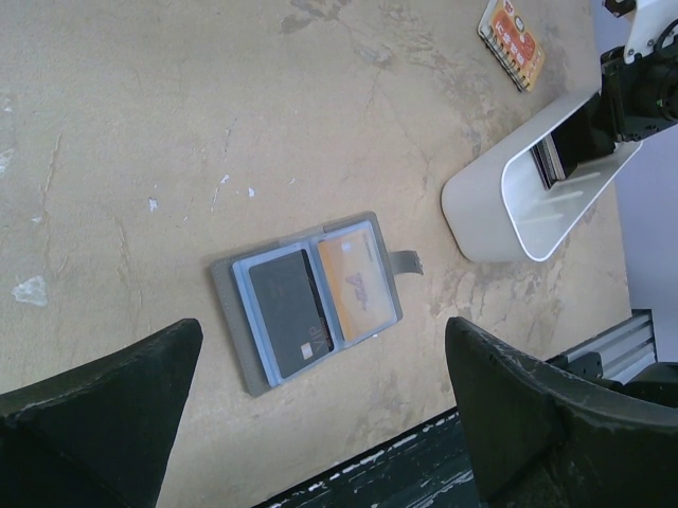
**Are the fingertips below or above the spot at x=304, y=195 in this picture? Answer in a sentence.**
In the picture, the fingertips are below the spot at x=304, y=195.

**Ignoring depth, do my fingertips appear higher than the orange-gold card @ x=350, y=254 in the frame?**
No.

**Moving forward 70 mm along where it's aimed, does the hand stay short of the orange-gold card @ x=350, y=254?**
yes

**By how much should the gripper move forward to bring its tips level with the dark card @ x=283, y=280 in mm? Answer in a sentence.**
The forward distance from the fingertips along the approach axis to the dark card @ x=283, y=280 is 114 mm.

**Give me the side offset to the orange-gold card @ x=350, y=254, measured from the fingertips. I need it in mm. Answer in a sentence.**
I need to move sideways to line up with the orange-gold card @ x=350, y=254, and the move is 14 mm to the right.

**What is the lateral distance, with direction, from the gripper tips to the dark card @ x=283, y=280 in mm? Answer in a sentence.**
The left/right displacement of the dark card @ x=283, y=280 relative to the tool tip is 37 mm to the left.

